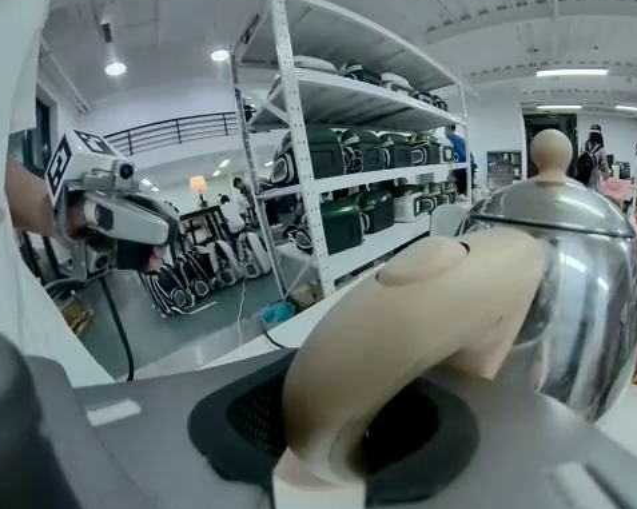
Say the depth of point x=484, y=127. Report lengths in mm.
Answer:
about 3445 millimetres
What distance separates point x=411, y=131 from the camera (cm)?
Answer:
about 184.4 centimetres
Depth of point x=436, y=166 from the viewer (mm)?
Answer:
about 1221 millimetres
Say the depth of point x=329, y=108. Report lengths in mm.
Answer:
about 1018 millimetres
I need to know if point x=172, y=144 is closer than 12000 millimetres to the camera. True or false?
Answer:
true
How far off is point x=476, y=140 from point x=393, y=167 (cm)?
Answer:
about 473.4 centimetres
